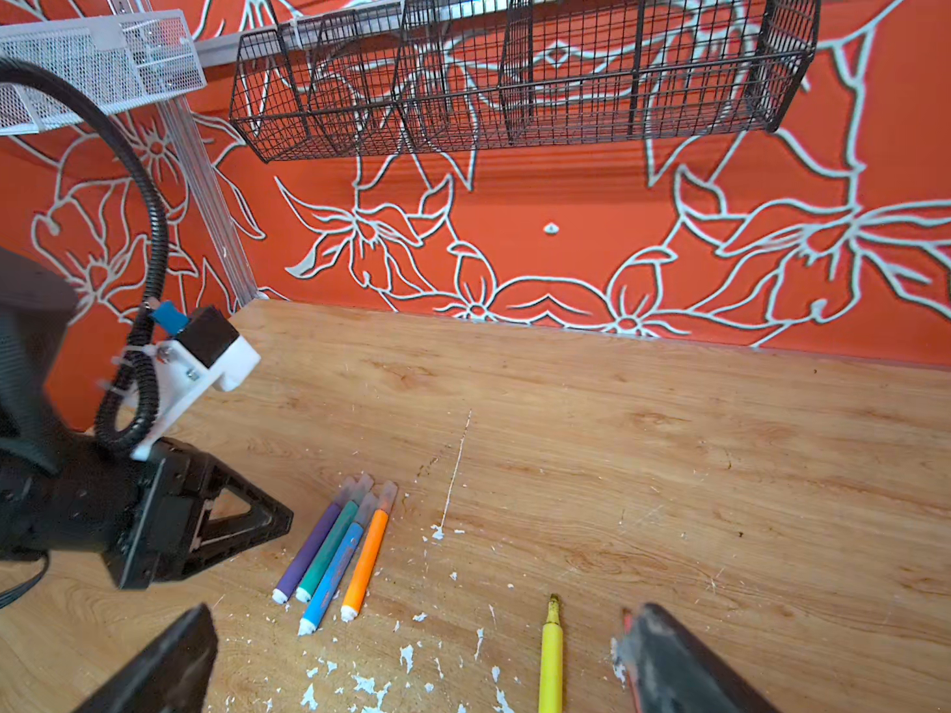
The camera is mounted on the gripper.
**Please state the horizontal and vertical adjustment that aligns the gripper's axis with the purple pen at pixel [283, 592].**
12.2 centimetres left, then 25.0 centimetres down.

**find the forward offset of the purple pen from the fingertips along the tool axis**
20.9 centimetres.

